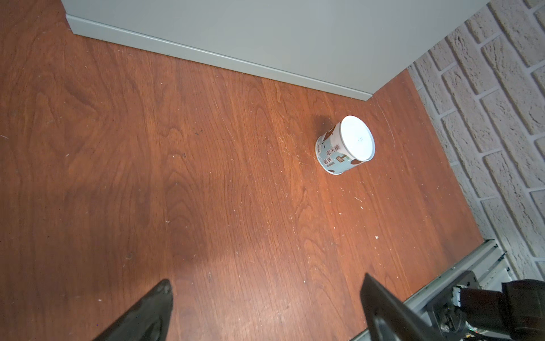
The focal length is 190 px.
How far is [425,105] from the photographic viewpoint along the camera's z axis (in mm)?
658

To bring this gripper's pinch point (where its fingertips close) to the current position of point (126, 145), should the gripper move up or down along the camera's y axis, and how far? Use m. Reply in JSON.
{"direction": "up", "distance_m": 0.085}

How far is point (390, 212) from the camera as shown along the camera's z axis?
38.7 centimetres

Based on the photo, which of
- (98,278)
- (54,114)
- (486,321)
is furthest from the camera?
(486,321)

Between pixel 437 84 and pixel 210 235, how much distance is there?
2.673ft

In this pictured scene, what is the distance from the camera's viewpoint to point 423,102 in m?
0.66

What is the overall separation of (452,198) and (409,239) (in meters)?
0.26

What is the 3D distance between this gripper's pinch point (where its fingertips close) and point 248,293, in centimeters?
15.7

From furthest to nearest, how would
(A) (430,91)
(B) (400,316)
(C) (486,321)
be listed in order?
(A) (430,91), (C) (486,321), (B) (400,316)

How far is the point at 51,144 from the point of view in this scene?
19.0 cm

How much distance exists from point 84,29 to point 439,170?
0.77 m

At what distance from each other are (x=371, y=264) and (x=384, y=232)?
7.2cm

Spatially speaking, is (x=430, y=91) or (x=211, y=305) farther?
(x=430, y=91)

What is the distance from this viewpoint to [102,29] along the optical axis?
229mm

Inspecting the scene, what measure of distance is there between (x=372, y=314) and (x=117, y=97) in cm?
30.6

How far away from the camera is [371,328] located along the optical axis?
0.08m

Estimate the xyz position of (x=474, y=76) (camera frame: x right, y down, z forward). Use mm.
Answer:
(594, -273, 548)

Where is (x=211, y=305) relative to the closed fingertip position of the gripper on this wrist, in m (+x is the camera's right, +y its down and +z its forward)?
(-0.060, 0.078, 0.115)

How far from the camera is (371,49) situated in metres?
0.33

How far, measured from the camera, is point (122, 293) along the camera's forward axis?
18.1cm

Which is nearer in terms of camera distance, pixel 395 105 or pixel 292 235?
pixel 292 235

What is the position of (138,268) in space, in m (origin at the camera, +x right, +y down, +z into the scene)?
(-0.129, 0.084, 0.191)

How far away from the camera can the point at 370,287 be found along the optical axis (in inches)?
3.34

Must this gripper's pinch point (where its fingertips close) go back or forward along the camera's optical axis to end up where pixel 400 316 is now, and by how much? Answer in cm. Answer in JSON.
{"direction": "back", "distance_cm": 2.7}

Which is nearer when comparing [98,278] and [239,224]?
[98,278]

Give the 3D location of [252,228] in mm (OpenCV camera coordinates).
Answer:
(-20, 62, 253)

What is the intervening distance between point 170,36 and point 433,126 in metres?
0.73
